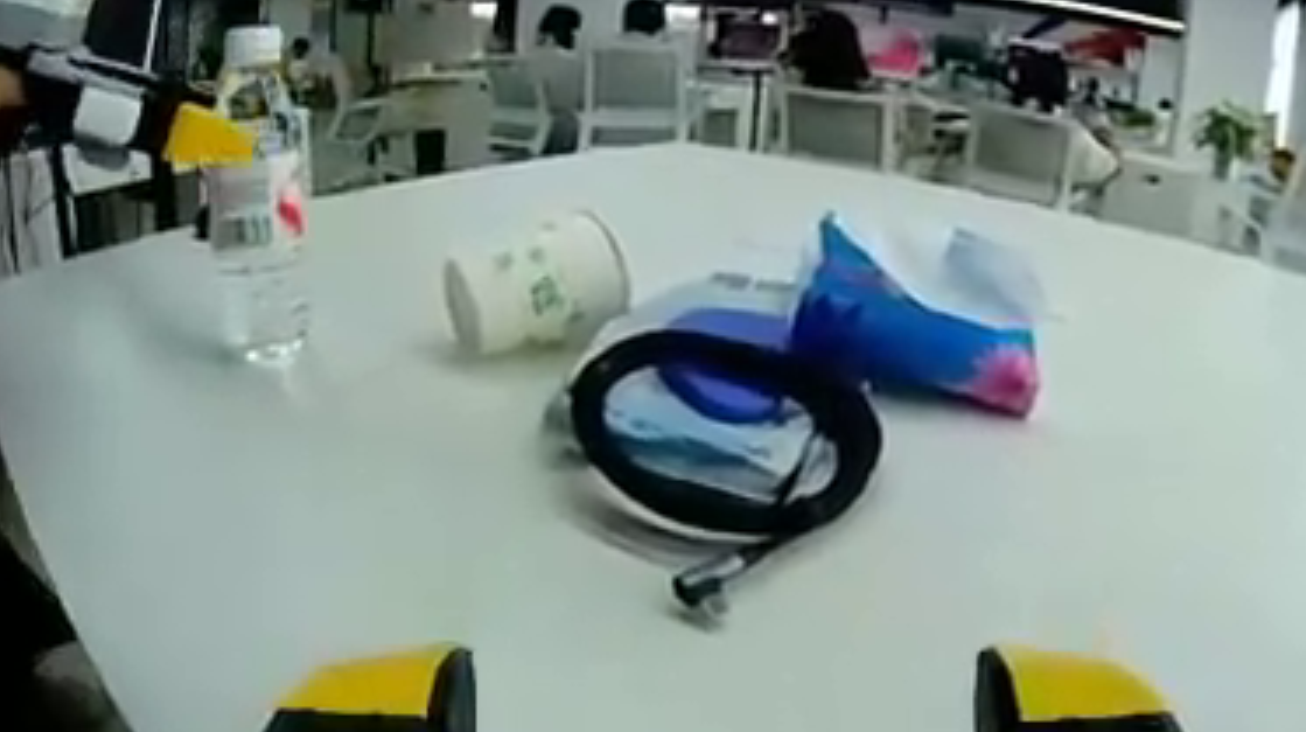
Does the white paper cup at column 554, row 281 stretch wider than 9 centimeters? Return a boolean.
False
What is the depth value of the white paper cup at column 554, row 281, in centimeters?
40.0 centimeters
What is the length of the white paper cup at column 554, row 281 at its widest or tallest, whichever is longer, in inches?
4.1 inches
